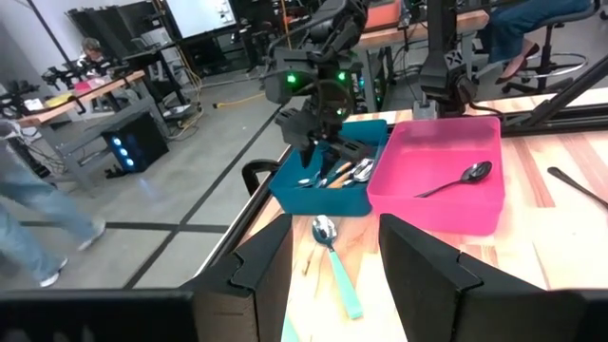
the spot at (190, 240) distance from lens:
7 feet
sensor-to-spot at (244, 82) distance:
17 feet
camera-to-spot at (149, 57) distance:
12 feet
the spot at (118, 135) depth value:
10 feet
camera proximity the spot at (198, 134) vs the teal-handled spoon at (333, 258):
The teal-handled spoon at (333, 258)
